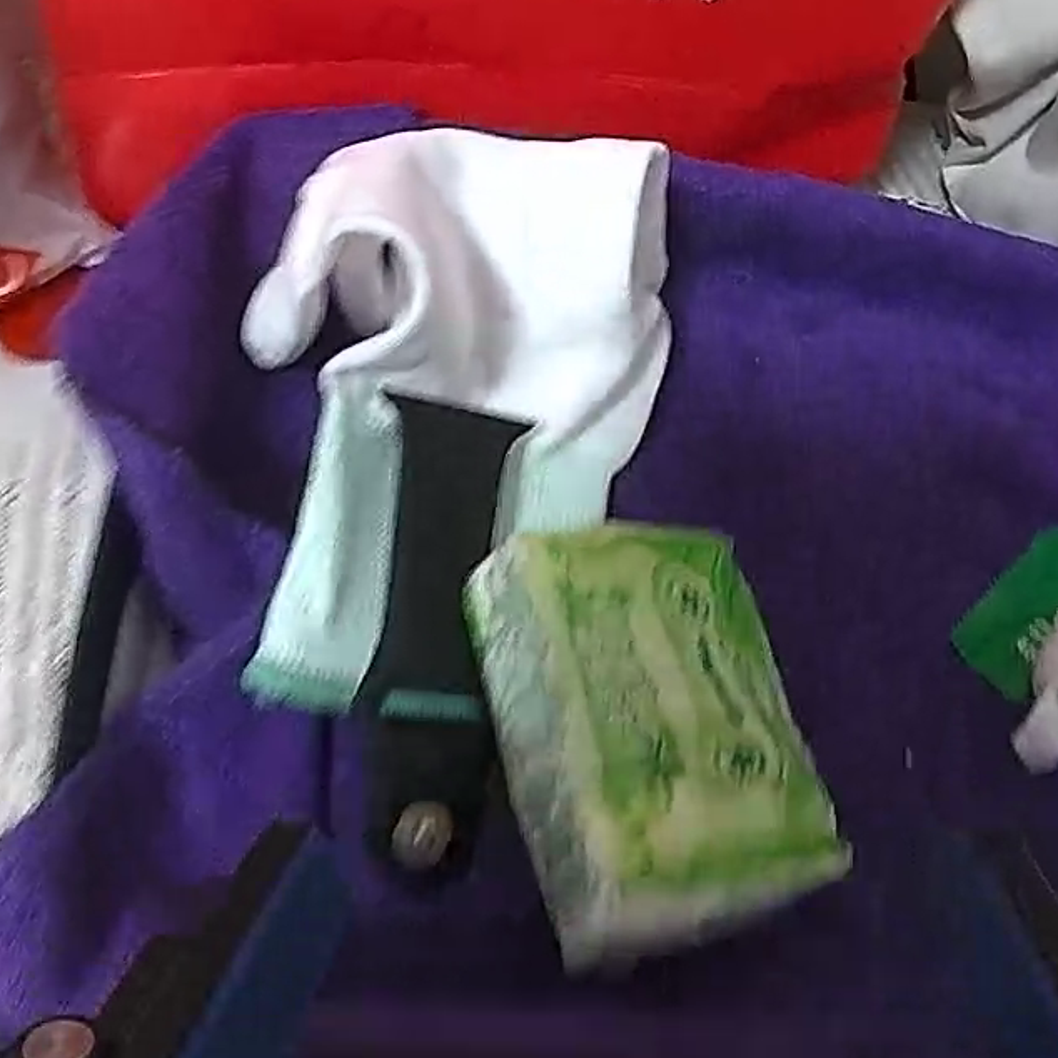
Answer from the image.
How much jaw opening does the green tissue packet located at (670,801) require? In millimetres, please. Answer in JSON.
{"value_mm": 54}
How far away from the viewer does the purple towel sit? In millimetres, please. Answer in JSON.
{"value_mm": 271}
